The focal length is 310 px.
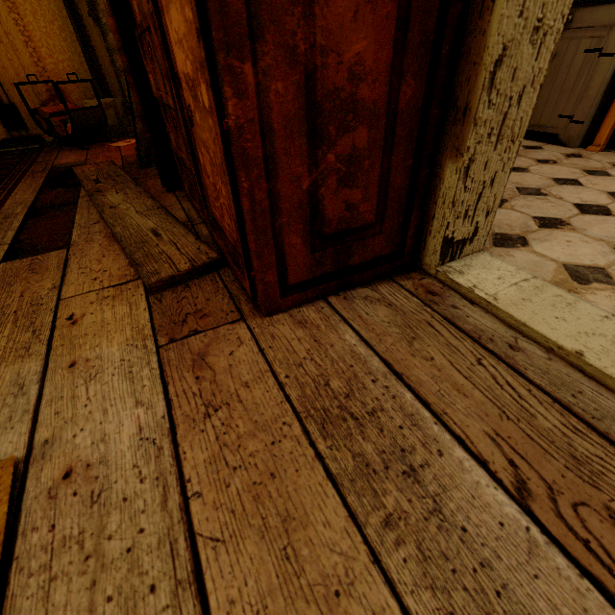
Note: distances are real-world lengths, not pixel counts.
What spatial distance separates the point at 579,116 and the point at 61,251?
316 cm

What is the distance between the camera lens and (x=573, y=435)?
0.58 metres

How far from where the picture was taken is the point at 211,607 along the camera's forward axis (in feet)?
1.38

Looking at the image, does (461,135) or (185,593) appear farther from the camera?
(461,135)

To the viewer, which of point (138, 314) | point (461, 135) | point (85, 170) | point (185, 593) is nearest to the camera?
point (185, 593)

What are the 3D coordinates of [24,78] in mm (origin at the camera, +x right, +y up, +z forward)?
(-2626, 2127, 2854)

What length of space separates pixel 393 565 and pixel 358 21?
93cm

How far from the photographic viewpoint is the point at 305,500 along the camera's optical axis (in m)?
0.52

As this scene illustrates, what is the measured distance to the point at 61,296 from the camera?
100 cm

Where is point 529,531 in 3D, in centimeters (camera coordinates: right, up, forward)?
(34, -34, 47)

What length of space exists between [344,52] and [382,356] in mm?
647

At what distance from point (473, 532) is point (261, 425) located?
15.6 inches

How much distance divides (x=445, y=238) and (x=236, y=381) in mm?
734

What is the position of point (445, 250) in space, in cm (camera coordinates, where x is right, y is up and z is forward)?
(44, 18, 97)

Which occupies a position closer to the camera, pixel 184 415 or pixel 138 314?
pixel 184 415

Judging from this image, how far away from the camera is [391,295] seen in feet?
3.09

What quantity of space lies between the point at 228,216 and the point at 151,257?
1.30 ft

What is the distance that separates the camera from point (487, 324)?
0.83 m

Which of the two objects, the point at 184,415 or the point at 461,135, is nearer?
the point at 184,415

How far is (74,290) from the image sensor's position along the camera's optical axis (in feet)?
3.37

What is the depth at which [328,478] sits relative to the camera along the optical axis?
0.54 meters

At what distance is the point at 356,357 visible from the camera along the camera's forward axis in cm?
75

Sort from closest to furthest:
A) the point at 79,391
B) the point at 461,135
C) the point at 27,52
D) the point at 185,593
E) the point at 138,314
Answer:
the point at 185,593, the point at 79,391, the point at 461,135, the point at 138,314, the point at 27,52
